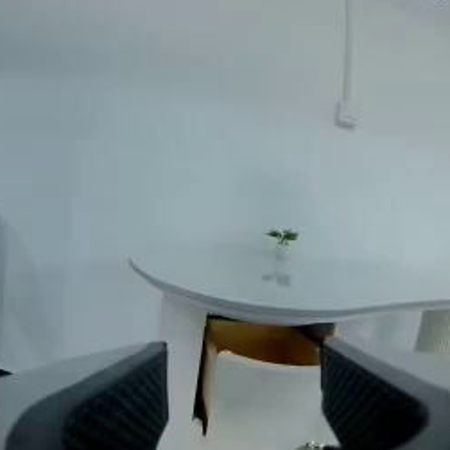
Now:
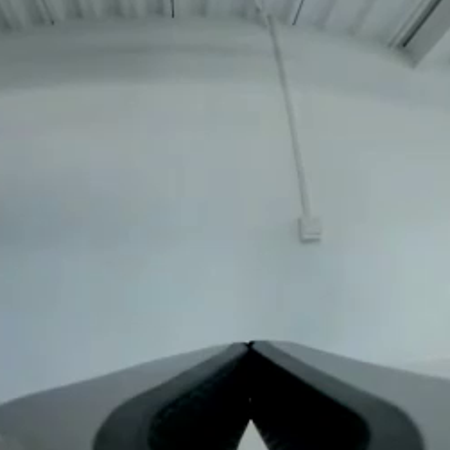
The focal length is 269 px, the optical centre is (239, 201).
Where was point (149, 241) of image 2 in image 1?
[192, 88]
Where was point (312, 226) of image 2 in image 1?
[350, 112]
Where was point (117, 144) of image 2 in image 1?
[177, 0]
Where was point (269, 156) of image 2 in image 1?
[321, 43]
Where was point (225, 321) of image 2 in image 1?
[248, 176]
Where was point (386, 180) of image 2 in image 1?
[425, 100]
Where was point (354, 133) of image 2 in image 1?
[405, 49]
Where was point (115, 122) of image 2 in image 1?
out of view
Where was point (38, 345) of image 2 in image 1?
[63, 168]
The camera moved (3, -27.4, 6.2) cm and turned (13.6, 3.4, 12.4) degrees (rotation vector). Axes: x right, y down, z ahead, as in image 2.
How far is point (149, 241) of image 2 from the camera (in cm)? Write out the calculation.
Match in image 1: (192, 88)
Lens distortion: too large to triangulate
Depth ≈ 92.1 cm
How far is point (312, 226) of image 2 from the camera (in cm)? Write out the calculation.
Match in image 1: (350, 112)
Lens distortion: too large to triangulate
Depth ≈ 102.1 cm
